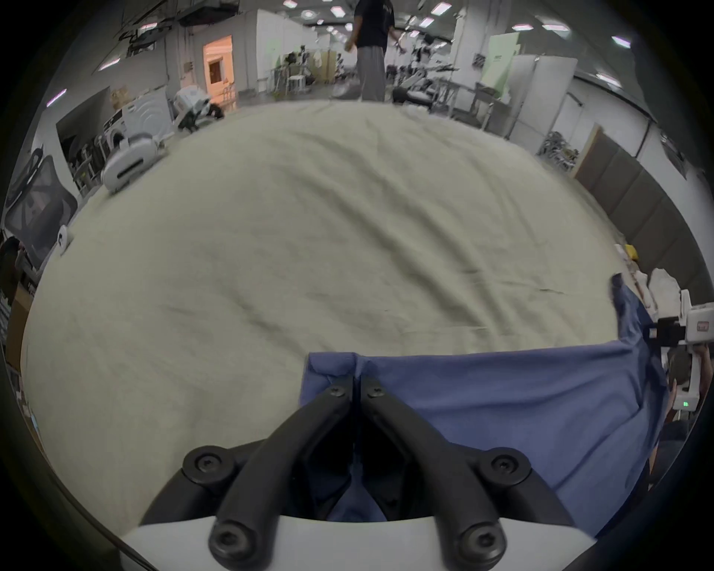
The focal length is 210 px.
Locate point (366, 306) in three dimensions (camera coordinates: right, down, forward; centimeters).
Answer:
(0.6, 1.5, 14.7)

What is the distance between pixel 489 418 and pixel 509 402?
0.070 feet

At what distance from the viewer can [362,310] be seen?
0.14 m

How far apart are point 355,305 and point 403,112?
28.10 inches

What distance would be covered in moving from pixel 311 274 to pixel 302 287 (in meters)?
0.01

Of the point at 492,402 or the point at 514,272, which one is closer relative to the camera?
the point at 492,402

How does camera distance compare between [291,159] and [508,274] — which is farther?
[291,159]

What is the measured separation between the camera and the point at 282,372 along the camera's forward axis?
11.8 centimetres

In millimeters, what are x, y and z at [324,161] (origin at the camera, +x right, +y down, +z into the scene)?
(-47, -174, 260)

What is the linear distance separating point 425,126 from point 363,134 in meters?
0.25

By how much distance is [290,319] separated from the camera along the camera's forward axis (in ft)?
0.45

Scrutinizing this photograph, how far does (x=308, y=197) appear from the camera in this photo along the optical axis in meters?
0.21

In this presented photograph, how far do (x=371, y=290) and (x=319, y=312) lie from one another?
4.1 centimetres

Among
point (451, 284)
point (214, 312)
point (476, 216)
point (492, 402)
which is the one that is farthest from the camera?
point (476, 216)

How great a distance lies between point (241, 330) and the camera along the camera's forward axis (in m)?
0.13

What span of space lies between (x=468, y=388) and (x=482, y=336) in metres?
0.04

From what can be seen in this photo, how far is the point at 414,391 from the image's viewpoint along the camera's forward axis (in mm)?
118

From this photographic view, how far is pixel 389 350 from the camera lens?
0.431 feet

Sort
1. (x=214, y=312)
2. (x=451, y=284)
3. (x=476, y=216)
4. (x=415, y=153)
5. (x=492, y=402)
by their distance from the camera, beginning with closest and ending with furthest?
(x=492, y=402) → (x=214, y=312) → (x=451, y=284) → (x=476, y=216) → (x=415, y=153)

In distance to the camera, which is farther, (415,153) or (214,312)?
(415,153)

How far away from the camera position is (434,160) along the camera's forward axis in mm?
306

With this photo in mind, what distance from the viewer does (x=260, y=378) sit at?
114 millimetres

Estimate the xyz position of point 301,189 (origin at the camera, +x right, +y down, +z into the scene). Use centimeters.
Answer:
(-6.3, -10.8, 21.7)
